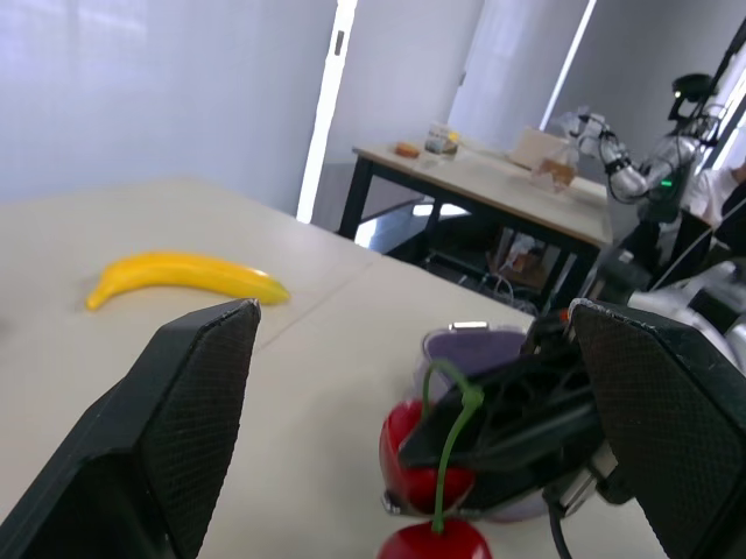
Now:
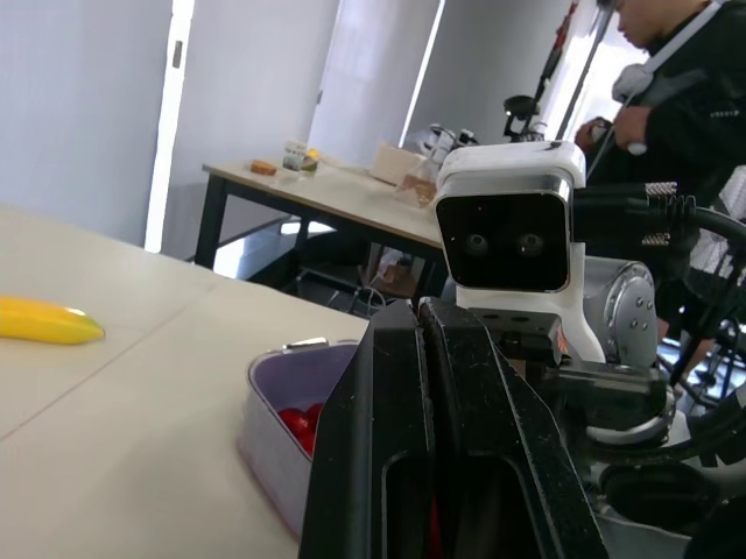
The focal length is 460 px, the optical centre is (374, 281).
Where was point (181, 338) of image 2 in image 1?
[348, 308]
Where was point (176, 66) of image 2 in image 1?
[337, 54]
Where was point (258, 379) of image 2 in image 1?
[430, 352]
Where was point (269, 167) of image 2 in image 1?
[413, 150]
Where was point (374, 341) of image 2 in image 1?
on the gripper
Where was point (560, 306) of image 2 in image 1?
out of view
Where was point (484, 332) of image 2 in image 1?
on the gripper
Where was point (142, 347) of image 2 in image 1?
[319, 312]
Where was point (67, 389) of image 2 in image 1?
[266, 341]
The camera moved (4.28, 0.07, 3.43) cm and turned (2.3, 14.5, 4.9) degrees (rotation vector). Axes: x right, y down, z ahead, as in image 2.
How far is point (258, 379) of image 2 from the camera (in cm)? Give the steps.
Match in image 1: (430, 352)
Lens distortion: small
Without the rotation = (430, 352) rotated by (-2.3, -14.5, -4.9) degrees = (320, 371)
Disparity in x = 320 - 258 = 62 px
Pixels from centre = 320 - 374 = -54 px
Depth = (focal length × move right - pixels from centre × move ahead) / disparity = (460 × 4.28 - (-54) × 3.43) / 62 = (1968.8 - (-185.22)) / 62 = 2154.02 / 62 = 34.7 cm
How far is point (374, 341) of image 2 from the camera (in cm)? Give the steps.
Match in image 1: it moves with the camera, so can't triangulate
Depth by eye ≈ 7.3 cm
